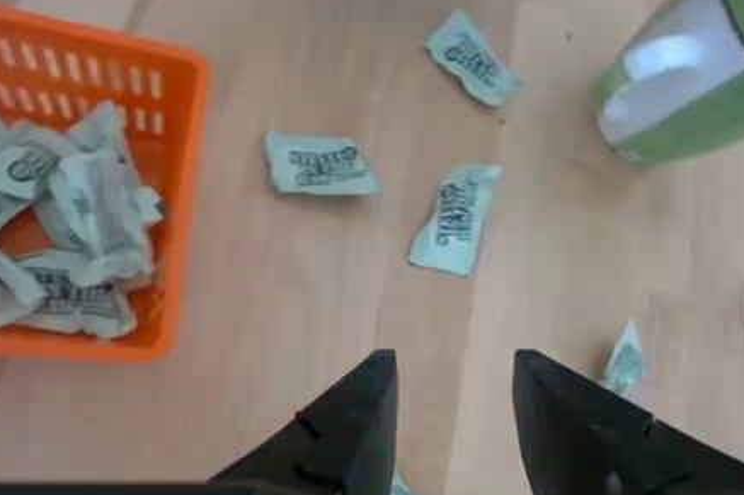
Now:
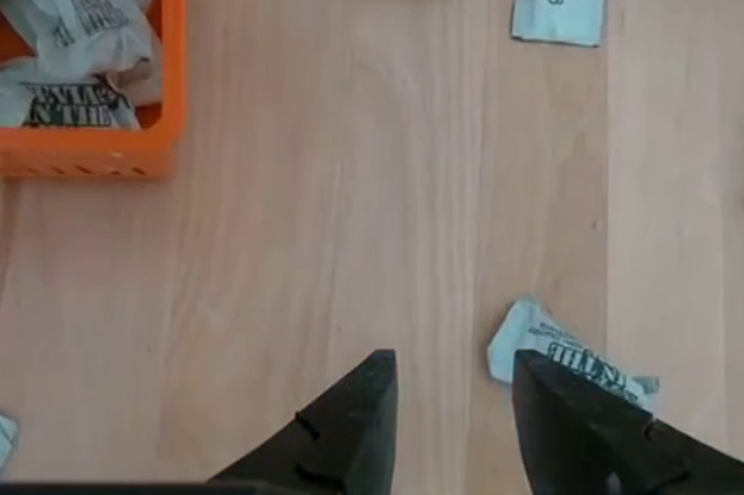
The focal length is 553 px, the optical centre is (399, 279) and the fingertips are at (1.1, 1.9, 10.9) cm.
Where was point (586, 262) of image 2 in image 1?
[436, 437]
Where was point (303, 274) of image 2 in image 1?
[222, 430]
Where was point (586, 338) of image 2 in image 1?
out of view
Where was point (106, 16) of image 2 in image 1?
[120, 241]
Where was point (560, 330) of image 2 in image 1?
[406, 490]
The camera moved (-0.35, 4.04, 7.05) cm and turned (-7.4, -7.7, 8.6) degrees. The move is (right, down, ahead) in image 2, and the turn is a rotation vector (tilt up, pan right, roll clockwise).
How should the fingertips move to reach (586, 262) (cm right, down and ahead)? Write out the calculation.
In image 1: (436, 437)
Lens distortion: small
Corrected for the turn = (436, 437) rotated by (7.4, 7.7, -8.6) degrees = (528, 352)
Parallax in y = 352 - 262 = 90 px
Pixels from centre = 352 - 279 = 73 px
Depth = (focal length × move down - pixels from centre × move ahead) / parallax = (553 × 4.04 - 73 × 7.05) / 90 = (2234.12 - 514.65) / 90 = 1719.47 / 90 = 19.1 cm
Right of the camera = (x - centre x) × depth / focal length = (586 - 399) × 19.1 / 553 = 6.5 cm
Down from the camera = (y - centre y) × depth / focal length = (262 - 279) × 19.1 / 553 = -0.6 cm
From the fingertips = (right, down, depth) - fingertips = (6.5, -0.6, 19.1) - (1.1, 1.9, 10.9) = (5.4, -2.5, 8.2) cm
Between the fingers? no
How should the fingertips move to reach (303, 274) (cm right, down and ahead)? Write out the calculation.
In image 1: (222, 430)
Lens distortion: small
Corrected for the turn = (222, 430) rotated by (7.4, 7.7, -8.6) degrees = (322, 370)
Parallax in y = 370 - 274 = 96 px
Pixels from centre = 370 - 279 = 91 px
Depth = (focal length × move down - pixels from centre × move ahead) / parallax = (553 × 4.04 - 91 × 7.05) / 96 = (2234.12 - 641.55) / 96 = 1592.57 / 96 = 16.6 cm
Right of the camera = (x - centre x) × depth / focal length = (303 - 399) × 16.6 / 553 = -2.9 cm
Down from the camera = (y - centre y) × depth / focal length = (274 - 279) × 16.6 / 553 = -0.2 cm
From the fingertips = (right, down, depth) - fingertips = (-2.9, -0.2, 16.6) - (1.1, 1.9, 10.9) = (-4.0, -2.1, 5.7) cm
Between the fingers? no
